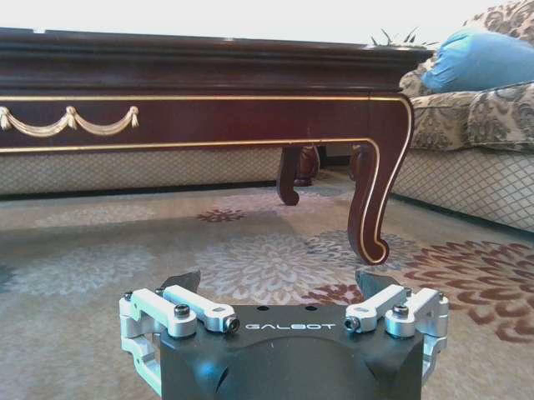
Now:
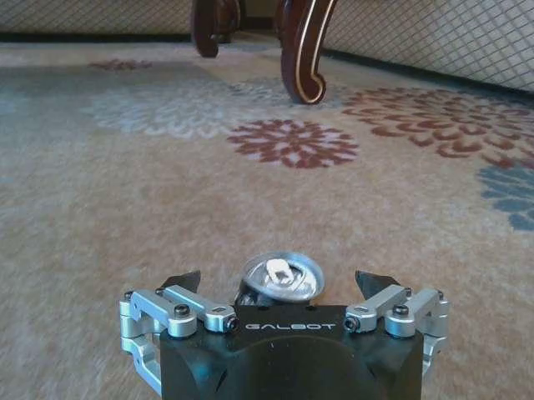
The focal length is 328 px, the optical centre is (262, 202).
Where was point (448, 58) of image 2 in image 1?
[517, 215]
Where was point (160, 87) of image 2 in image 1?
[248, 243]
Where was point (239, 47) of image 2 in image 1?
[318, 190]
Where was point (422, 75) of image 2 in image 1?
[497, 223]
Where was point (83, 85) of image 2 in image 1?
[191, 240]
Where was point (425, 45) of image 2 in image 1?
[492, 201]
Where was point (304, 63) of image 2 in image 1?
[367, 230]
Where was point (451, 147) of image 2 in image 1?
[513, 327]
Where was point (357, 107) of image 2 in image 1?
[420, 268]
